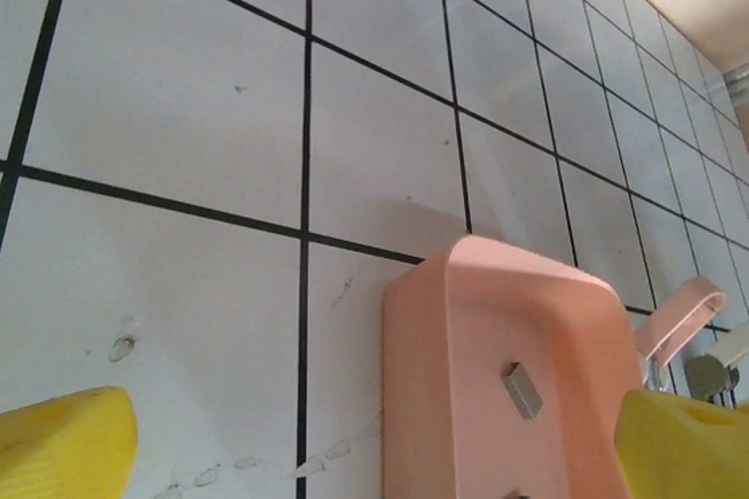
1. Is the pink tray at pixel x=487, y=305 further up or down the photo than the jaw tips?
In the photo, the pink tray at pixel x=487, y=305 appears further up.
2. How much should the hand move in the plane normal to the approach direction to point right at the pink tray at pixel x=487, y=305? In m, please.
It's 0.057 meters to the right and 0.082 meters down in the gripper's frame.
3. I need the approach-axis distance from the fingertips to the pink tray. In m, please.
Approx. 0.149 meters.
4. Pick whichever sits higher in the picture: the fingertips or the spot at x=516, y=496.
In the picture, the fingertips appear higher than the spot at x=516, y=496.
